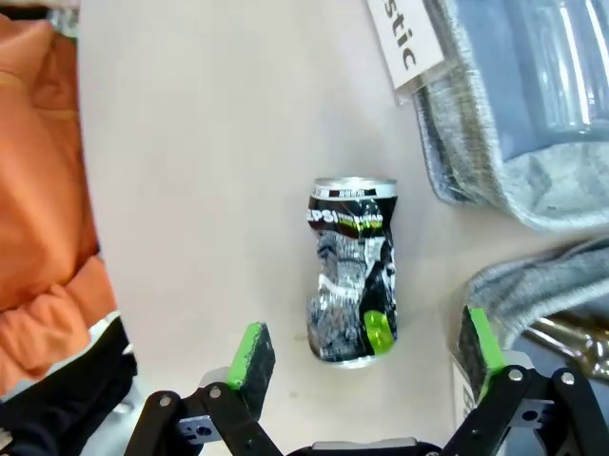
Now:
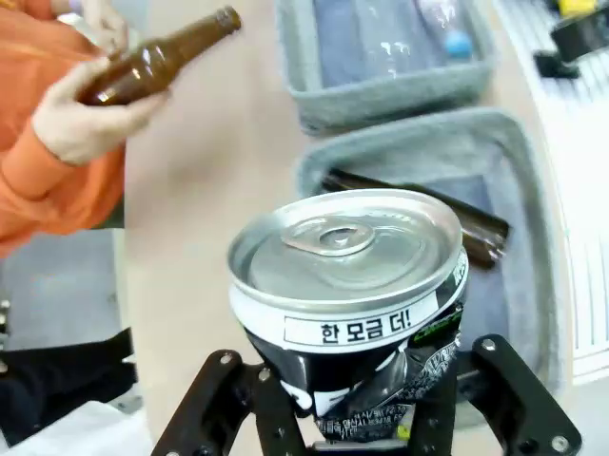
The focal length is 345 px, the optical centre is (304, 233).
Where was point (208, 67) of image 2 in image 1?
[219, 43]
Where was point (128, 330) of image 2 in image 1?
[117, 319]
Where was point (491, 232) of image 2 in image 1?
out of view
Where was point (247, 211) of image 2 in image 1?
hidden
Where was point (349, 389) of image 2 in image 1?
moved
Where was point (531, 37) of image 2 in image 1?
out of view
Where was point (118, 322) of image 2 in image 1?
hidden
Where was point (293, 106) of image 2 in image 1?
[414, 144]
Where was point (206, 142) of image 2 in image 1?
[241, 197]
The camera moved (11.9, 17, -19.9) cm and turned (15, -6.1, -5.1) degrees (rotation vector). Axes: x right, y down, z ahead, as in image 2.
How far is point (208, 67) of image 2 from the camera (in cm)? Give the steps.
Match in image 1: (219, 43)
Lens distortion: too large to triangulate
Depth ≈ 48.4 cm
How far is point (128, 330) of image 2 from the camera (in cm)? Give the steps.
Match in image 1: (117, 319)
Lens distortion: too large to triangulate
Depth ≈ 138.8 cm
